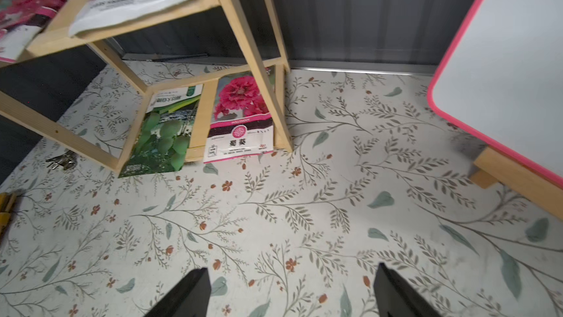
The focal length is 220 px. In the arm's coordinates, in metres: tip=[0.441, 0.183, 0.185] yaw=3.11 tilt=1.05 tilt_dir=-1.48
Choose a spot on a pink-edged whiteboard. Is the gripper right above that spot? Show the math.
Pink-edged whiteboard: at (524, 83)
Where the gripper would land: (328, 296)
Error right in the picture: about 0.191 m
Error up in the picture: about 0.144 m
Picture right, in the arm's axes = (cos(yaw), sin(yaw)) = (cos(3.11), sin(3.11)) = (-1.000, 0.032)
Picture up, in the arm's axes = (-sin(yaw), cos(yaw)) = (-0.032, -1.000)
Move = error right * picture right + error up * picture up = 0.191 * (-1.000, 0.032) + 0.144 * (-0.032, -1.000) = (-0.196, -0.138) m
Target = tip + move = (0.441, 0.183) + (-0.196, -0.138) = (0.245, 0.045) m
Distance to move = sqrt((-0.196)^2 + (-0.138)^2) = 0.240 m
Lined up (within 0.02 m)? 0.240 >= 0.02, so no
